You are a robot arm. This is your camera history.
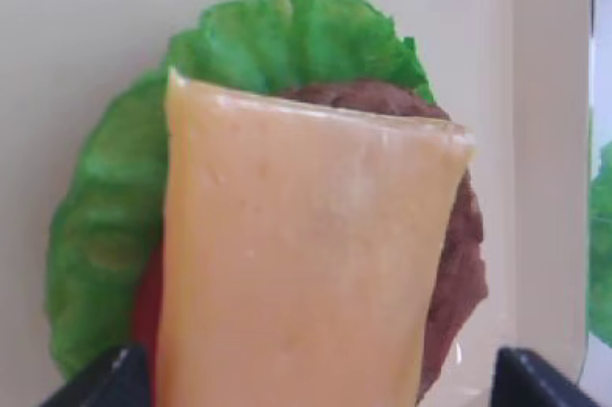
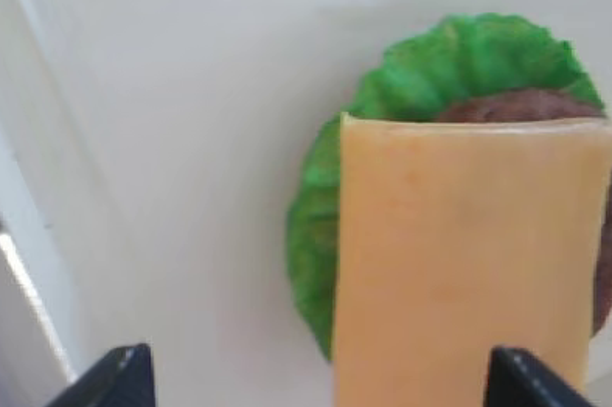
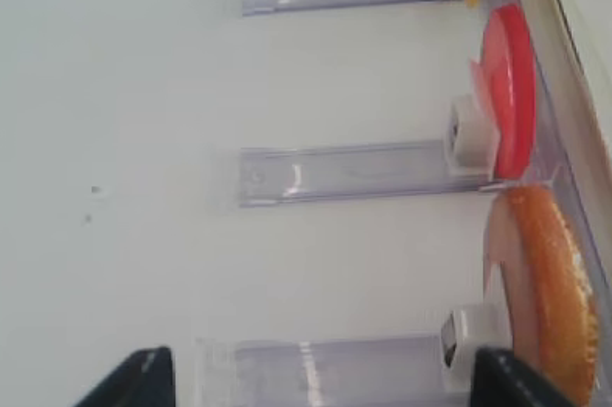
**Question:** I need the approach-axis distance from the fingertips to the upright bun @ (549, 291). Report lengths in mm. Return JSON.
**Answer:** {"result_mm": 113}

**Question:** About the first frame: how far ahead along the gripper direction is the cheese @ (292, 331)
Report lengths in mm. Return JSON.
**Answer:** {"result_mm": 12}

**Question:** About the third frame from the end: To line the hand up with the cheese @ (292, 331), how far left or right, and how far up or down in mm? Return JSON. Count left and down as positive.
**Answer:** {"left_mm": 5, "down_mm": -2}

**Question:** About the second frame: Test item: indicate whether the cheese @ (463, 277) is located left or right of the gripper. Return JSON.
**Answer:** {"result": "right"}

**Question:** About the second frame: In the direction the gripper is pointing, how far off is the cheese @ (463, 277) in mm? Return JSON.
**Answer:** {"result_mm": 72}

